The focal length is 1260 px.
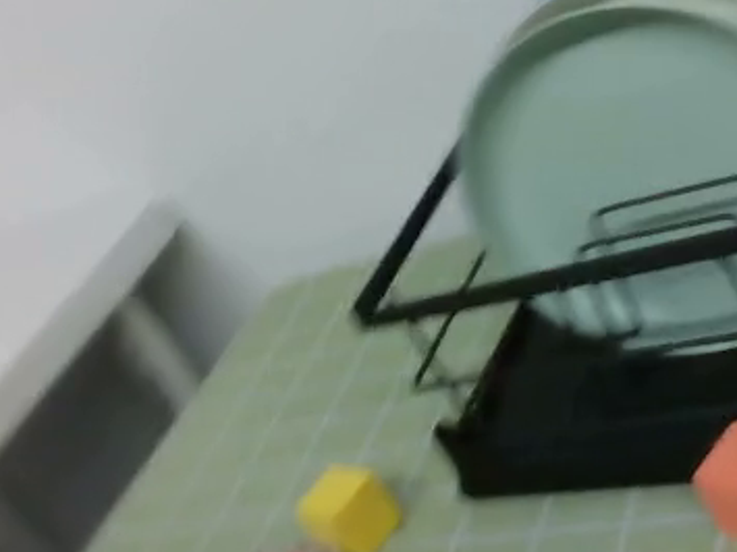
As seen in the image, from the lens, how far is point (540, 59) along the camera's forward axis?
0.56 m

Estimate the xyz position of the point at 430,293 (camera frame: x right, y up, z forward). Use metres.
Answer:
(0.042, -0.012, 0.850)

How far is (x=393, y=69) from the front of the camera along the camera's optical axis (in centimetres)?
87.2

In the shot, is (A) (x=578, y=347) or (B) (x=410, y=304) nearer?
(B) (x=410, y=304)

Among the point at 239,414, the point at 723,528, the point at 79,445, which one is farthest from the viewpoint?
the point at 79,445

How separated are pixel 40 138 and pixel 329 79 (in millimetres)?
295

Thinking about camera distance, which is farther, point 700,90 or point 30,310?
point 30,310

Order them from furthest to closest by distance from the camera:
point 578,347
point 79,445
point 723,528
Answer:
point 79,445 > point 578,347 > point 723,528

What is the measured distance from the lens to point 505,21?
0.81 meters

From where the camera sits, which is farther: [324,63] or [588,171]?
[324,63]

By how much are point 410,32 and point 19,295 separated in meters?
0.40

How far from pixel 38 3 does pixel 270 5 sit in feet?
0.65

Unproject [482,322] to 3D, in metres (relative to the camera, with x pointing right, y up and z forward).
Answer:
(0.071, -0.029, 0.783)

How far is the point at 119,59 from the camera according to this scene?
97.4 cm

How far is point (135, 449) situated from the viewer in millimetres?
1140

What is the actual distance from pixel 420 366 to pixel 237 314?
36.4 centimetres

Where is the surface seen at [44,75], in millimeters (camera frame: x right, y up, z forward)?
(-252, 156, 1018)

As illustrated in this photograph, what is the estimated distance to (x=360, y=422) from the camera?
0.77 metres

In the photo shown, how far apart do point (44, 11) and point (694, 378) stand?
0.60m

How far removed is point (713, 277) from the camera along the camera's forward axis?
57.1cm

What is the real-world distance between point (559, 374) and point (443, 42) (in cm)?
28.1

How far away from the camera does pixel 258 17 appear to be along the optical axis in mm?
893

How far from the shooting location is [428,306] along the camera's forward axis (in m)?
0.56
